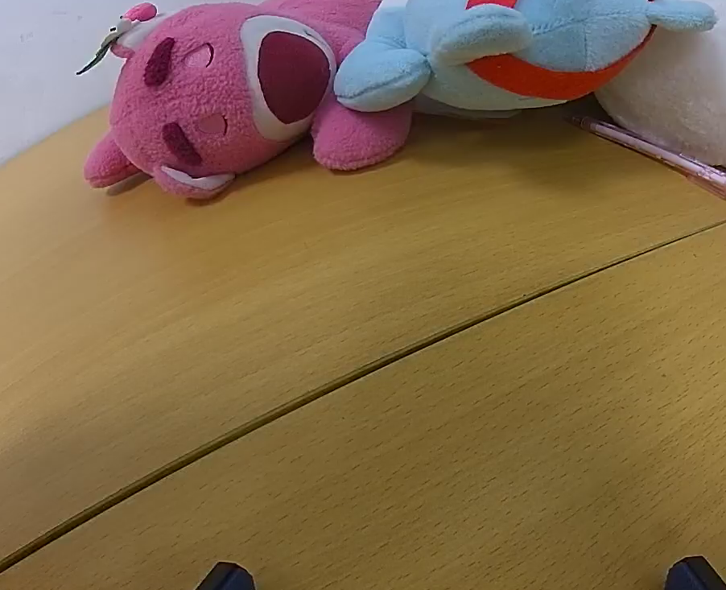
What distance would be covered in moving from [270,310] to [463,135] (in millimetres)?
194

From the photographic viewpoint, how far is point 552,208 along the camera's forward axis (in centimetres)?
23.3

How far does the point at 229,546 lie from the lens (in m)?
0.12

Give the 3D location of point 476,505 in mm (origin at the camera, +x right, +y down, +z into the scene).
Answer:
(29, 55, 120)

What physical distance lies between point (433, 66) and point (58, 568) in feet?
0.84

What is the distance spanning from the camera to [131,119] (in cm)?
25.3

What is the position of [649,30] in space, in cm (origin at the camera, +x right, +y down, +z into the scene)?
(12.9, -14.4, 19.4)

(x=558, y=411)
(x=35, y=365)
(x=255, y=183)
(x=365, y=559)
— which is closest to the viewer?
(x=365, y=559)

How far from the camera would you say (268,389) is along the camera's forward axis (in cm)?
16.6

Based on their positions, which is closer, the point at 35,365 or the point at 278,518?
the point at 278,518

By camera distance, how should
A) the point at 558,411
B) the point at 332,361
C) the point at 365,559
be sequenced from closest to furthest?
the point at 365,559 → the point at 558,411 → the point at 332,361

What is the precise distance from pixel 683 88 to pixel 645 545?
258mm

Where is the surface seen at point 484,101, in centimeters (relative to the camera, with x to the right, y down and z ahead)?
(5.6, -10.3, 23.7)

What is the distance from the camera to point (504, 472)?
4.97 inches

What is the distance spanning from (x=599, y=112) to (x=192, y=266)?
0.30m

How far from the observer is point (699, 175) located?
25.2cm

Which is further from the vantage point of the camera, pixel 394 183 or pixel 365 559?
pixel 394 183

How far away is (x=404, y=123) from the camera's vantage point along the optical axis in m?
0.29

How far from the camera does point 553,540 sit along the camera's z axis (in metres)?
0.11

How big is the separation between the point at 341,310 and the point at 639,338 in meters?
0.11

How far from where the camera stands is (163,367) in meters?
0.18

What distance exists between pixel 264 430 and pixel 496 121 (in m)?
0.28

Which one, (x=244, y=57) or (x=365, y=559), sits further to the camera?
(x=244, y=57)
